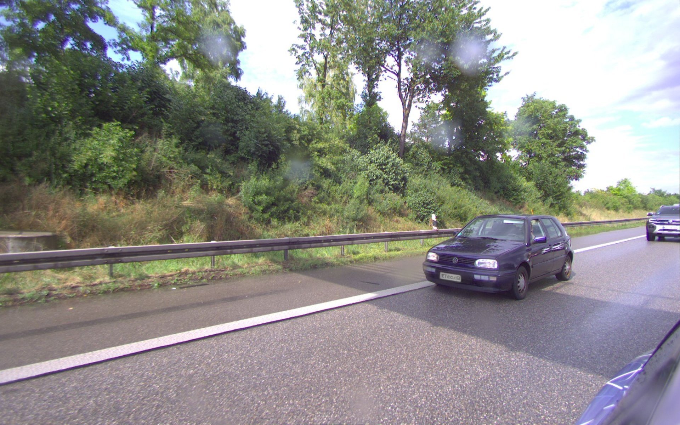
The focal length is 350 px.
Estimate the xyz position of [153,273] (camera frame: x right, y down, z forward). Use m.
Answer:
(-3.73, 1.28, 7.22)

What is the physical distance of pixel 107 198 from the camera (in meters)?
10.4

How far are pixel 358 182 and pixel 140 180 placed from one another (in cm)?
907

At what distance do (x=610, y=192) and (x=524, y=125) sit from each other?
48817 mm

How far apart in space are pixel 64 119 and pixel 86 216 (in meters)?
3.72

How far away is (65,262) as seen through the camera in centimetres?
609

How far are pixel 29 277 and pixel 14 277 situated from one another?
1.57ft

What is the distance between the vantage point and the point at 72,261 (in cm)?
615

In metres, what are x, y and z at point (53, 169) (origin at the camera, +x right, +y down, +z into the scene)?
(-7.92, -1.05, 9.88)

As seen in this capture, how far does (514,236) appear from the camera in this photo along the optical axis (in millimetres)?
7735

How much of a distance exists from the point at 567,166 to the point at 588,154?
7.53 ft

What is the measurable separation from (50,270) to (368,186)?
1299 centimetres

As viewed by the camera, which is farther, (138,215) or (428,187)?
(428,187)

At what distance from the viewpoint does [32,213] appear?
8.61 meters

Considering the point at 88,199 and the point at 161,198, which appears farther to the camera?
the point at 161,198

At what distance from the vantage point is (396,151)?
72.5ft

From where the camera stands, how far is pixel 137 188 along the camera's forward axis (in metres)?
11.3

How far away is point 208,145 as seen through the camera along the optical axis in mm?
14410

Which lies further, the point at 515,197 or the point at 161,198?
the point at 515,197

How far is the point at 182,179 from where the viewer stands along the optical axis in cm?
1214

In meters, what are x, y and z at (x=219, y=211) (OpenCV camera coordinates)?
(-3.82, 0.11, 11.56)

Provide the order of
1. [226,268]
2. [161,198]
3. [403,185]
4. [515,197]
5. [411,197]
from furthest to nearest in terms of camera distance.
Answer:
1. [515,197]
2. [403,185]
3. [411,197]
4. [161,198]
5. [226,268]

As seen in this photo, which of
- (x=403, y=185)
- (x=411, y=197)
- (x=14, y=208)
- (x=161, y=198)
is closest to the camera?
(x=14, y=208)
